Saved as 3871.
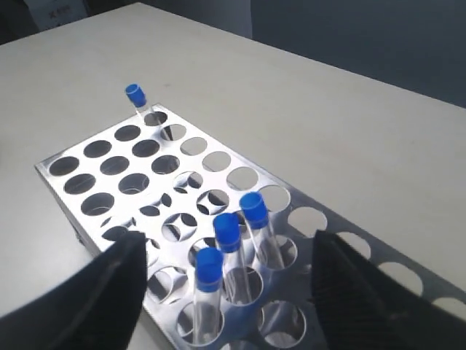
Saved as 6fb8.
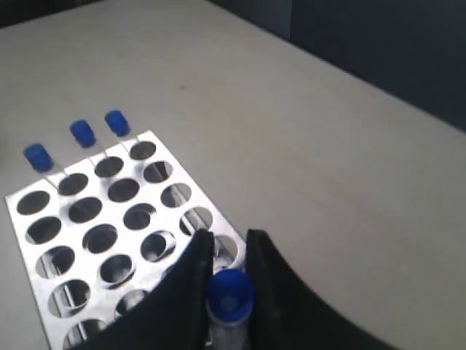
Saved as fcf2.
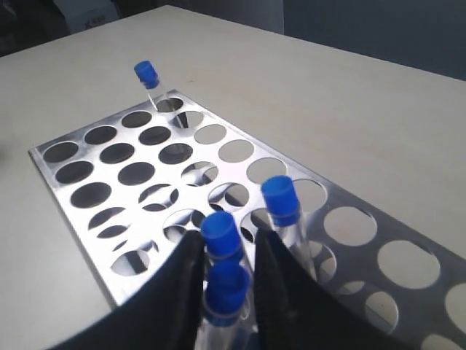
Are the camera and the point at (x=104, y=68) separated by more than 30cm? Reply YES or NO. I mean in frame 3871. YES
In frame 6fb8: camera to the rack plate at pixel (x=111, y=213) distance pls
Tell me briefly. Estimated at 23.1cm.
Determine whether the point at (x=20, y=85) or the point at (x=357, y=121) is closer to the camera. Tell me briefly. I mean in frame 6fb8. Going with the point at (x=357, y=121).
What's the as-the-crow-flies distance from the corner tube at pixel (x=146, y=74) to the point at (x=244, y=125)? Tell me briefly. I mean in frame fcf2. About 16.6cm, straight-line.
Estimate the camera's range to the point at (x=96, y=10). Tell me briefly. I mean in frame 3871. About 161.8cm from the camera.
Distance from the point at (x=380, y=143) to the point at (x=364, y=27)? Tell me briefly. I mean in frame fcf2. They're about 59.1cm apart.
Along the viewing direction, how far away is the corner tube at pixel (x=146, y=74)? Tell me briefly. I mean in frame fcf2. Roughly 23.4cm from the viewpoint.
